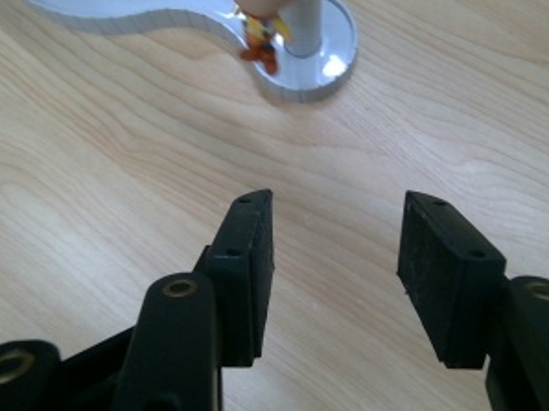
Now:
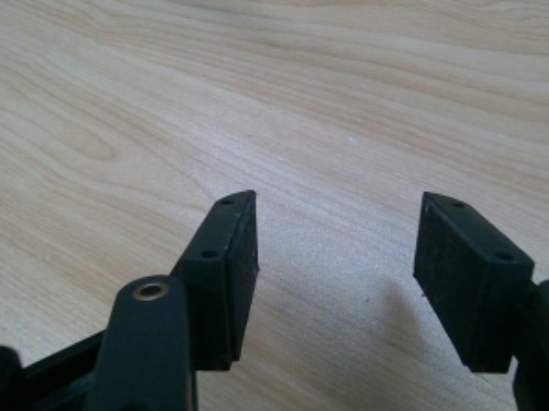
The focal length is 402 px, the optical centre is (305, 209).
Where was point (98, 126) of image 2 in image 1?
[132, 267]
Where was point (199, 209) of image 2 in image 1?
hidden
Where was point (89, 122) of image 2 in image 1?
[125, 262]
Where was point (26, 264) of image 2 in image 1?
hidden
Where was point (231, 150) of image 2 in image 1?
hidden
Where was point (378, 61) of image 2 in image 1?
[349, 225]
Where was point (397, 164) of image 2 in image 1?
[341, 332]
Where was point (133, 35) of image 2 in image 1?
[152, 165]
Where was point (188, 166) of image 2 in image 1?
hidden
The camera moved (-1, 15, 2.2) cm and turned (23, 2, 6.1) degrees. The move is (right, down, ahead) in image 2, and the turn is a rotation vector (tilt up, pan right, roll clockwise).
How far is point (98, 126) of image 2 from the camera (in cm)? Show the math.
Match in image 1: (132, 267)
Lens distortion: small
Corrected for the turn = (132, 267) rotated by (-23, -2, -6.1) degrees = (102, 479)
Parallax in y = 479 - 126 = 353 px
Pixels from centre = 479 - 209 = 270 px
Depth = (focal length * move down - pixels from centre * move ahead) / parallax = (402 * 15 - 270 * 2.2) / 353 = (6030 - 594) / 353 = 5436 / 353 = 15.4 cm
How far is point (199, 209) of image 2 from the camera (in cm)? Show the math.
Match in image 1: hidden, so can't triangulate
Estimated depth ≈ 13.2 cm
